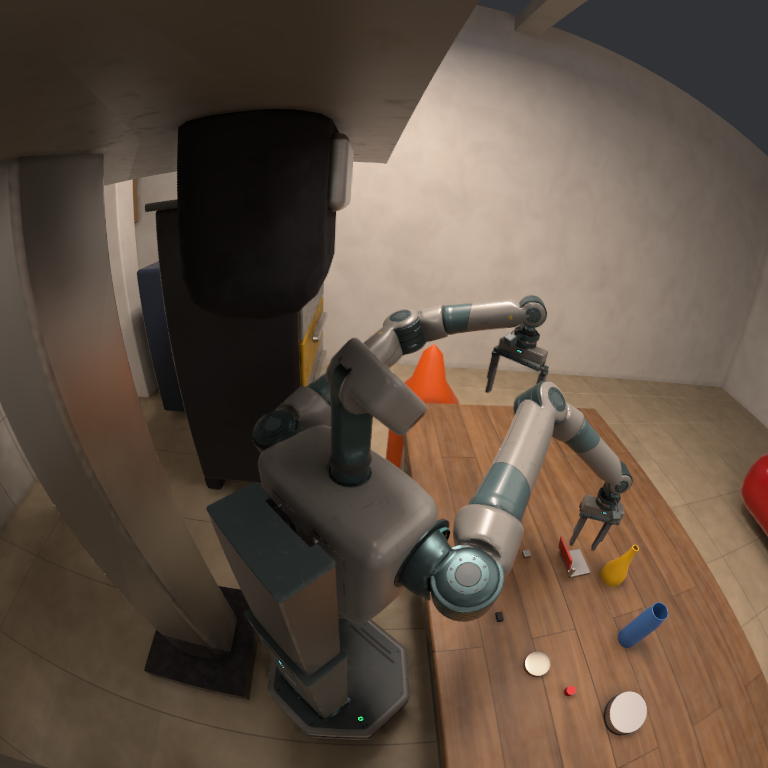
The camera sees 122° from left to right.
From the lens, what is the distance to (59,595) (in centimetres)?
119.6

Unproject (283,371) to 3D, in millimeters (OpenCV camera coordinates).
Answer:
(-491, -61, 1716)

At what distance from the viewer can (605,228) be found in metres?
3.189

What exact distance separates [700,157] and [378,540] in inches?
213.83

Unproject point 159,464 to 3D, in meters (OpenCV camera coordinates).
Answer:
(-0.620, 0.222, 0.847)

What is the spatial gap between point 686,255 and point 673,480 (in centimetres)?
295.1

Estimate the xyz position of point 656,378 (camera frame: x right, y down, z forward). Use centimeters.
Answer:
(394.9, -8.0, 419.1)

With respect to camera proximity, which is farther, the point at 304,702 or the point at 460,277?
the point at 460,277

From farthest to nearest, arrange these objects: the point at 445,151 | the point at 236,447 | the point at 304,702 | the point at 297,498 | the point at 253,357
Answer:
the point at 445,151 → the point at 236,447 → the point at 253,357 → the point at 304,702 → the point at 297,498

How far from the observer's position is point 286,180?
0.443m

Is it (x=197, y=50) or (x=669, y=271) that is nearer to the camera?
(x=197, y=50)

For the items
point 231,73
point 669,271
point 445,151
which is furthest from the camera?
point 669,271

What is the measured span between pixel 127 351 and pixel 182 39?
3399mm

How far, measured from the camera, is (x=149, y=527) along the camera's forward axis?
764 mm

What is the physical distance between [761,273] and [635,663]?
6.490 metres

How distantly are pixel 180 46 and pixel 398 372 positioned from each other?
366.2 cm

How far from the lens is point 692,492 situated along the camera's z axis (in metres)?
2.289

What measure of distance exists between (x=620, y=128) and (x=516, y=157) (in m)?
1.398

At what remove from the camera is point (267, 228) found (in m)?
0.470

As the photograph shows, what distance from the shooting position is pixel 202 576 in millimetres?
1062

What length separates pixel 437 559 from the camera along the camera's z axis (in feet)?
1.553

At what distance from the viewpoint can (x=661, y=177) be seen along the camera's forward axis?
2.820 metres

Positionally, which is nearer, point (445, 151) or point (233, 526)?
point (233, 526)
